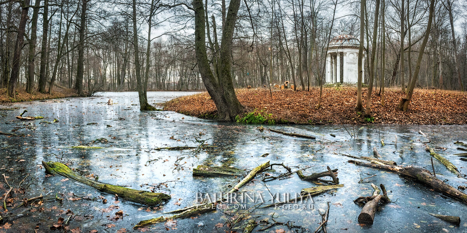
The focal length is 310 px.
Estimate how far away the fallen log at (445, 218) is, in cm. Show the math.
Edge pixels: (429, 213), (459, 224)
True span: about 40.2 cm
Apparent span = sqrt((459 - 429)^2 + (224 - 213)^2) = 32 px
Distance from the camera = focal length * true span / apparent span = 310 * 40.2 / 32 = 389.4 cm
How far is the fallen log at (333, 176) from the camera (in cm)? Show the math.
Edge pixels: (327, 165), (338, 183)
True span: about 36.4 cm
Apparent span = sqrt((338 - 327)^2 + (183 - 165)^2) = 21 px
Distance from the camera = focal length * true span / apparent span = 310 * 36.4 / 21 = 537.3 cm
